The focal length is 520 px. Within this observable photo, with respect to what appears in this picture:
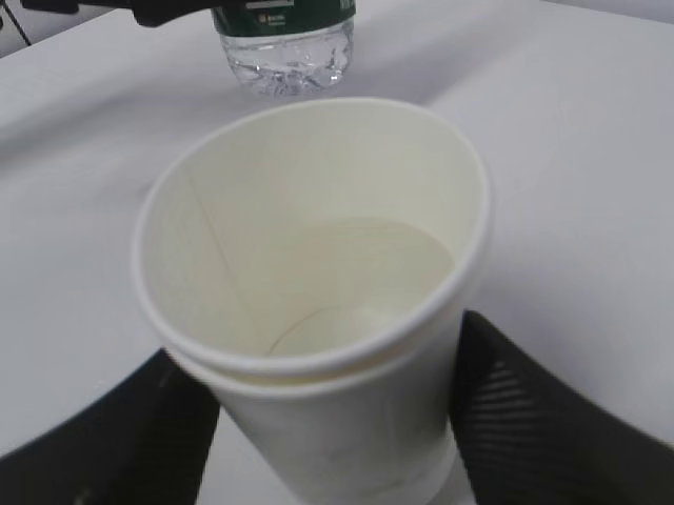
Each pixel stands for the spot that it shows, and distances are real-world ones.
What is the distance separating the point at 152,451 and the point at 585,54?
322mm

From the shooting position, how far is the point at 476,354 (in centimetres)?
10.1

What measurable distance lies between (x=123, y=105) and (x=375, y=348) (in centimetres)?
39.6

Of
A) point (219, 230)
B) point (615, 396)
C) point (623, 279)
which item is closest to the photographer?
point (219, 230)

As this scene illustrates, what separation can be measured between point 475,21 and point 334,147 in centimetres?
29.6

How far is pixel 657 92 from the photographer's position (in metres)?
0.266

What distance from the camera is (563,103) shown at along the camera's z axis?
0.911ft

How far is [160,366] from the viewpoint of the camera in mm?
92

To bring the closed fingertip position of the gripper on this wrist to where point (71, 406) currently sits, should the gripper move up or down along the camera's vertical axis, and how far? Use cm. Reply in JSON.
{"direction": "down", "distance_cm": 4.2}

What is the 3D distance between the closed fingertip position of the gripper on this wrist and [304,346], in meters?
0.041

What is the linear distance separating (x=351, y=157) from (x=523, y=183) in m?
0.132

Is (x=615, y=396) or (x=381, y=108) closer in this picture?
(x=381, y=108)

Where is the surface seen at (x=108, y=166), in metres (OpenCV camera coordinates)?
(-0.152, -0.044, 0.343)

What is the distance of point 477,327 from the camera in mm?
108

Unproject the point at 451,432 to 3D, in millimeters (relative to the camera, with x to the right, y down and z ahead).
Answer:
(30, 54, 140)

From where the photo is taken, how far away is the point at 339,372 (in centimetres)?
8.0

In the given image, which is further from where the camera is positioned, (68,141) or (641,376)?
(68,141)

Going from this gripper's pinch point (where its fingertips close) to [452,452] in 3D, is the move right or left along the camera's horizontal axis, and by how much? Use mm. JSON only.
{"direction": "right", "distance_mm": 33}

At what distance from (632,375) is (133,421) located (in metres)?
0.149

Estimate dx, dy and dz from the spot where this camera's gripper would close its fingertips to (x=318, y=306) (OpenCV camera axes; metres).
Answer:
(-0.005, -0.002, 0.043)

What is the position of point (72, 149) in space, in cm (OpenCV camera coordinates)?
(-19.2, -6.0, 37.5)

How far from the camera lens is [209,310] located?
12.2cm

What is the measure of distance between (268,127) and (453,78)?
227 millimetres

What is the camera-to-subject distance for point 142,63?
0.475 metres

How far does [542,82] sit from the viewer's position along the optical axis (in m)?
0.298

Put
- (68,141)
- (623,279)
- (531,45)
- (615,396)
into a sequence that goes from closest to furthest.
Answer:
(615,396) < (623,279) < (531,45) < (68,141)
